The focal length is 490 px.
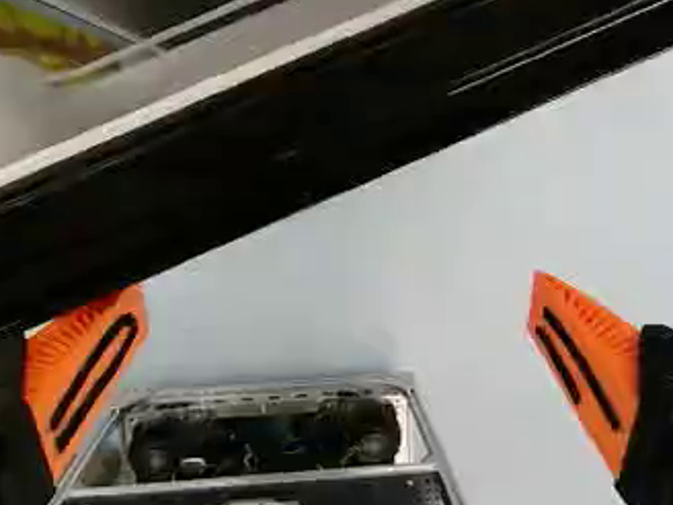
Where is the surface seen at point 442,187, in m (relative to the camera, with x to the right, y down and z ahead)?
(0.207, -0.127, 0.951)

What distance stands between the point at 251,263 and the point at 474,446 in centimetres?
60.8

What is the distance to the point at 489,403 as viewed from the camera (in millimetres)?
1076

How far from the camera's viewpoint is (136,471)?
91.3 cm

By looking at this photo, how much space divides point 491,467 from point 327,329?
46.9 centimetres

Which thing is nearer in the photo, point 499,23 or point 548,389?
point 499,23

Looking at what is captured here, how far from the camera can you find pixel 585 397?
14.8cm

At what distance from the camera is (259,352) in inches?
39.59

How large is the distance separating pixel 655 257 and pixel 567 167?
27.8cm

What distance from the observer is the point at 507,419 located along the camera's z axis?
1.090 m

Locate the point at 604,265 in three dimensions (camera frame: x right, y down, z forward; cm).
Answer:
(55.2, 2.5, 102.5)

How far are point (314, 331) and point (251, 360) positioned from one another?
0.137 m

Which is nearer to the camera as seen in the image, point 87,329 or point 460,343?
point 87,329

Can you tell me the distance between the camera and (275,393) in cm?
97.9

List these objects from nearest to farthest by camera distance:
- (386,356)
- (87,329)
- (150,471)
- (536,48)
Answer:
(87,329), (536,48), (150,471), (386,356)

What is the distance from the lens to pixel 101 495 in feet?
2.277

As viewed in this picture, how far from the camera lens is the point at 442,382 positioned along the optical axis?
1055 millimetres

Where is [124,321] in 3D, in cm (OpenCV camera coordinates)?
(-7.3, 2.3, 17.5)

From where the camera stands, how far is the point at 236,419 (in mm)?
953

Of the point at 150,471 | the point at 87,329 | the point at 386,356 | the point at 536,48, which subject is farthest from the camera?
the point at 386,356

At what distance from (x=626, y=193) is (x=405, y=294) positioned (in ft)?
1.627

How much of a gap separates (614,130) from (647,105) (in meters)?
0.082

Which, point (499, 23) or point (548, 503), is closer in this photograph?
point (499, 23)
